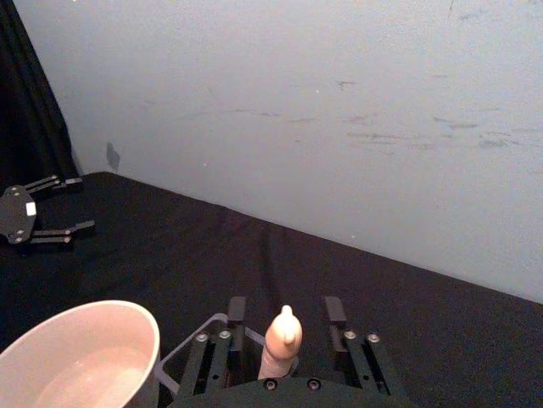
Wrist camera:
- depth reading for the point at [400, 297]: 15 inches.
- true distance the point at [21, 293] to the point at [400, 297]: 19 inches.
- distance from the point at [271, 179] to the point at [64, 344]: 13 inches.
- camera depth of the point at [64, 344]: 12 inches.
